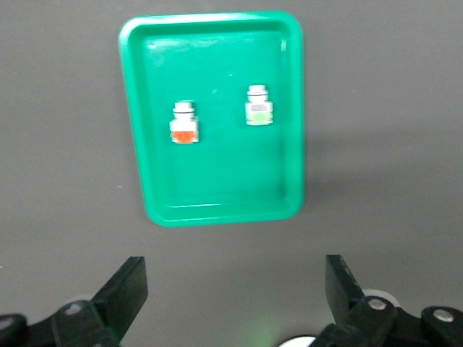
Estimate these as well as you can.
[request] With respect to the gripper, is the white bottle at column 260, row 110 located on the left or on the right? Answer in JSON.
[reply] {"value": "right"}
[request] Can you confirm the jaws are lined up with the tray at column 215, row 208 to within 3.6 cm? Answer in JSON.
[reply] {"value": false}
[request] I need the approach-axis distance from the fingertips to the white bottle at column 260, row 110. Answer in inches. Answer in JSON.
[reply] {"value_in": 12.7}
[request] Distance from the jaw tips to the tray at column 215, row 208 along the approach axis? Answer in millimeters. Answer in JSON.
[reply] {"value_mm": 373}
